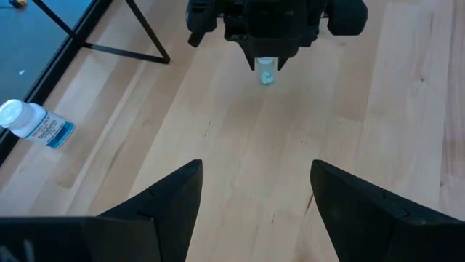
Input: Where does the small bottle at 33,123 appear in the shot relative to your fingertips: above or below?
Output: above
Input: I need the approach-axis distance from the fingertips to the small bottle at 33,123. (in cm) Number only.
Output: 21.8
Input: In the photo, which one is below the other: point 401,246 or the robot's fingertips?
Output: point 401,246
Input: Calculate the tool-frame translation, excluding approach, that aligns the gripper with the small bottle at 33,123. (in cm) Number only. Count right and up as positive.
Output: (-29.8, -4.5)
